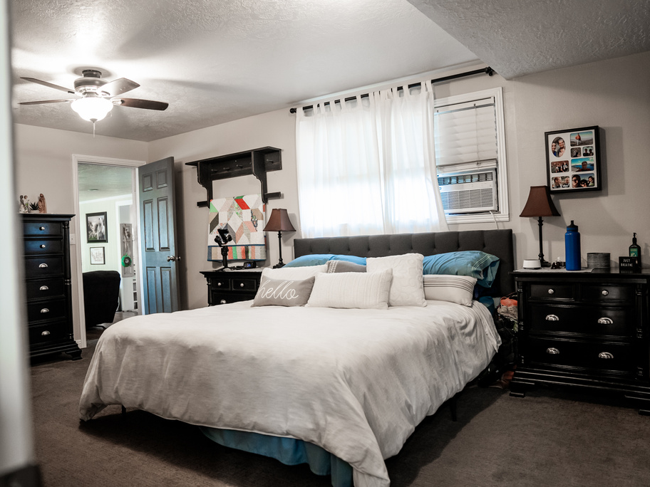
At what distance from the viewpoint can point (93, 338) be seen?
6.22 m

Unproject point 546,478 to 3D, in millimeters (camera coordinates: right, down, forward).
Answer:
(985, 1046, 2156)

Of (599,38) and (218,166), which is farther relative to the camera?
(218,166)

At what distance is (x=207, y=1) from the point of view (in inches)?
113

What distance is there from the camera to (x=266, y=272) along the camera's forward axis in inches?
155

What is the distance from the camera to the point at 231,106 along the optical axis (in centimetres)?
509

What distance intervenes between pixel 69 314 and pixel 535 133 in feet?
15.6

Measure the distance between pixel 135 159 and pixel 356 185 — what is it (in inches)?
133

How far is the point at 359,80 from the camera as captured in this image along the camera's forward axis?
4.41 metres

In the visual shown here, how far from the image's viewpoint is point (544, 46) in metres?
3.16

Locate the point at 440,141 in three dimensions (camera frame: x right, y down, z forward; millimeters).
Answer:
(1008, -896, 4240)

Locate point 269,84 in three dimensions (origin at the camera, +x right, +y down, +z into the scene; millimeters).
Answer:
(-504, -1454, 4413)

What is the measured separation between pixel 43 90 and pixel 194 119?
1.59 m

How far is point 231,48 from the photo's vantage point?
11.7 ft

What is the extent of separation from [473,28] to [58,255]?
4.40 m

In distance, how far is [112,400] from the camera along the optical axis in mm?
2834

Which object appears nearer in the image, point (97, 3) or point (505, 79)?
point (97, 3)

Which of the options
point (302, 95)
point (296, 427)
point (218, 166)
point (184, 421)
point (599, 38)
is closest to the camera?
point (296, 427)

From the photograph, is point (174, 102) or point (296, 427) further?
point (174, 102)

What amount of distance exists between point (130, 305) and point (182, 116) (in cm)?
526

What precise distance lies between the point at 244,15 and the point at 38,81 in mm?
1498

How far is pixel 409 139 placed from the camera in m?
4.33

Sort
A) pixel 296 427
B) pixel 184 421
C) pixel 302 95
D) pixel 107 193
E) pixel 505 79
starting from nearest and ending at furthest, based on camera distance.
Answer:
pixel 296 427 → pixel 184 421 → pixel 505 79 → pixel 302 95 → pixel 107 193
